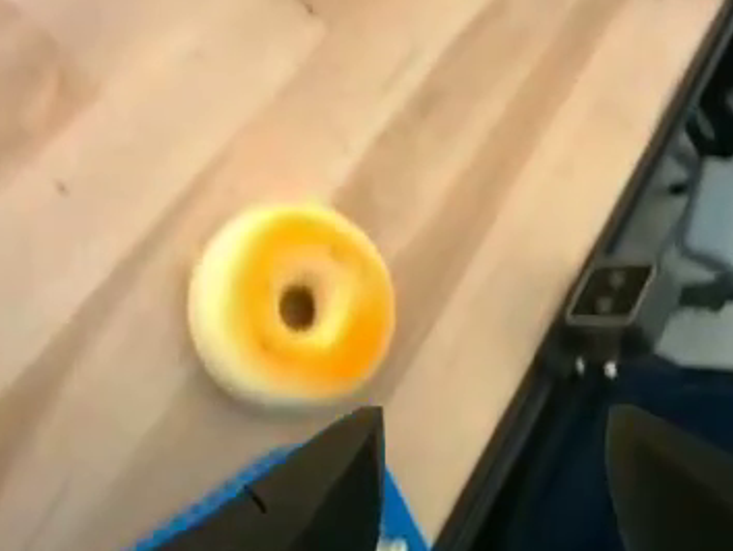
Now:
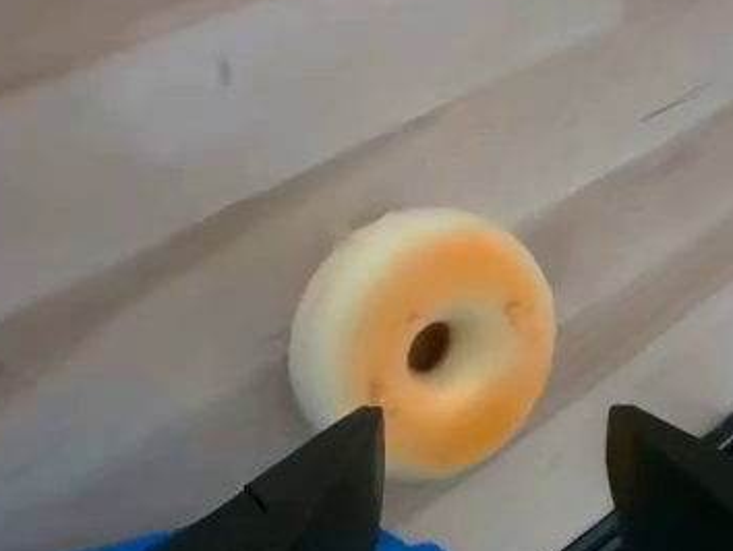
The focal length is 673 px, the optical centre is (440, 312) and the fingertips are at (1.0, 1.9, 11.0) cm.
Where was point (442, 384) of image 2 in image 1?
[319, 326]
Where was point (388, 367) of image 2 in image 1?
[269, 330]
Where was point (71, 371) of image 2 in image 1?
[48, 434]
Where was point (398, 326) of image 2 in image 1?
[261, 301]
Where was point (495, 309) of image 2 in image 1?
[324, 258]
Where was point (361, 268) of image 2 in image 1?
[217, 274]
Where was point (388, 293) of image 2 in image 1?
[243, 282]
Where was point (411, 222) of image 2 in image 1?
[239, 228]
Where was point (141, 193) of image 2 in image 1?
[42, 291]
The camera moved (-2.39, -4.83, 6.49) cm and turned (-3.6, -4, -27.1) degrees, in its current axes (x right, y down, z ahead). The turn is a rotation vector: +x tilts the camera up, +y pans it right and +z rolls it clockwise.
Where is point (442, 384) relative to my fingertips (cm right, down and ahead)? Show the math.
Same point in image 1: (319, 326)
Lens distortion: small
Without the rotation = (319, 326) rotated by (3.6, 4, 27.1) degrees = (382, 240)
Shift in y = 240 - 384 = -144 px
Pixels from centre = 240 - 312 = -72 px
Depth = (focal length * move down - pixels from centre * move ahead) / shift = (673 * (-4.83) - (-72) * 6.49) / (-144) = (-3250.59 - (-467.28)) / (-144) = -2783.31 / (-144) = 19.3 cm
Right of the camera = (x - centre x) * depth / focal length = (442 - 440) * 19.3 / 673 = 0.1 cm
Down from the camera = (y - centre y) * depth / focal length = (384 - 312) * 19.3 / 673 = 2.1 cm
From the fingertips = (right, down, depth) - fingertips = (0.1, 2.1, 19.3) - (1.0, 1.9, 11.0) = (-0.9, 0.2, 8.3) cm
Between the fingers? no
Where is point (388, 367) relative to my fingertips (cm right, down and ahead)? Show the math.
Same point in image 1: (269, 330)
Lens distortion: small
Without the rotation = (269, 330) rotated by (3.6, 4, 27.1) degrees = (336, 221)
Shift in y = 221 - 367 = -146 px
Pixels from centre = 221 - 312 = -91 px
Depth = (focal length * move down - pixels from centre * move ahead) / shift = (673 * (-4.83) - (-91) * 6.49) / (-146) = (-3250.59 - (-590.59)) / (-146) = -2660 / (-146) = 18.2 cm
Right of the camera = (x - centre x) * depth / focal length = (388 - 440) * 18.2 / 673 = -1.4 cm
Down from the camera = (y - centre y) * depth / focal length = (367 - 312) * 18.2 / 673 = 1.5 cm
From the fingertips = (right, down, depth) - fingertips = (-1.4, 1.5, 18.2) - (1.0, 1.9, 11.0) = (-2.4, -0.4, 7.2) cm
Between the fingers? no
